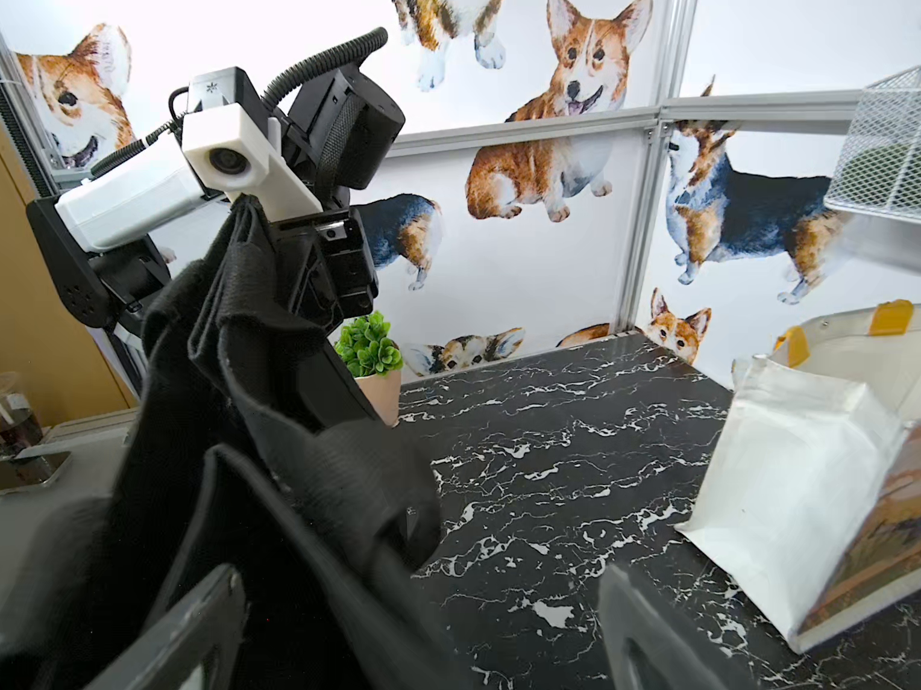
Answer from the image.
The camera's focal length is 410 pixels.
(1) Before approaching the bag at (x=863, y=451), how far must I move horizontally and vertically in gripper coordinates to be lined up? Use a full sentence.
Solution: In the gripper's frame, pointing the fingers straight at the bag at (x=863, y=451) calls for a shift of 0.35 m right and 0.12 m down.
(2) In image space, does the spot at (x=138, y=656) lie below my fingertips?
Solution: Yes.
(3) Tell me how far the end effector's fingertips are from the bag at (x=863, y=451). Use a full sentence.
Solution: Right now, the bag at (x=863, y=451) is 0.42 m from the gripper tips.
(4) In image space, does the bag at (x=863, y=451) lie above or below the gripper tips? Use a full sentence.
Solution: In the shot, the bag at (x=863, y=451) is above the gripper tips.
